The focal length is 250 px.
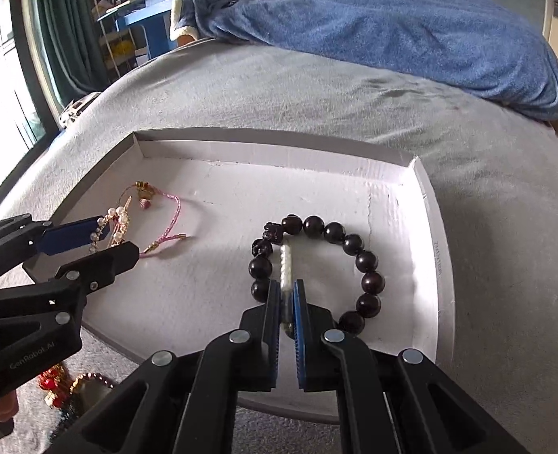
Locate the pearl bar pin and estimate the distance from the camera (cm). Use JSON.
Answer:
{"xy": [286, 262], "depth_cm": 14.5}

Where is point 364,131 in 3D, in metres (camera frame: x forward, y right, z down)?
(0.274, 0.104, -0.116)

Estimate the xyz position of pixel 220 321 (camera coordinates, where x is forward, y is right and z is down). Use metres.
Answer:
(0.137, -0.035, 0.056)

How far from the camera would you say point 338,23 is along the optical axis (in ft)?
1.727

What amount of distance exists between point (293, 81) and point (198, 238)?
0.345 meters

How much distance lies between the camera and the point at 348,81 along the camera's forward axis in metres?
0.388

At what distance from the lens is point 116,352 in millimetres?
122

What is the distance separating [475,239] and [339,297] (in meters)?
0.139

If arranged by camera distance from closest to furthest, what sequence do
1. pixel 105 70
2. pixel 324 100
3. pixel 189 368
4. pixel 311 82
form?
pixel 189 368
pixel 324 100
pixel 311 82
pixel 105 70

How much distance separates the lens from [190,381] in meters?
0.065

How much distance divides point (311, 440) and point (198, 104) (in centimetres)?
41.5

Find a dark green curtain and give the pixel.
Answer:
[65,24]

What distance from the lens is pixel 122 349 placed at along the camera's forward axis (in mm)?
123

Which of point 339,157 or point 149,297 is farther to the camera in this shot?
point 339,157

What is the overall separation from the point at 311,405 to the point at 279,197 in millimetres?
151

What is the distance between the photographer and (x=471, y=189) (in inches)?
8.11

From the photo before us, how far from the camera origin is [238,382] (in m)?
0.065

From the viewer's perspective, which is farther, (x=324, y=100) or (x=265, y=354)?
(x=324, y=100)

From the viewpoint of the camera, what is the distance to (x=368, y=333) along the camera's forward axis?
126 millimetres

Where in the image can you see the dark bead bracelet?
(363, 262)
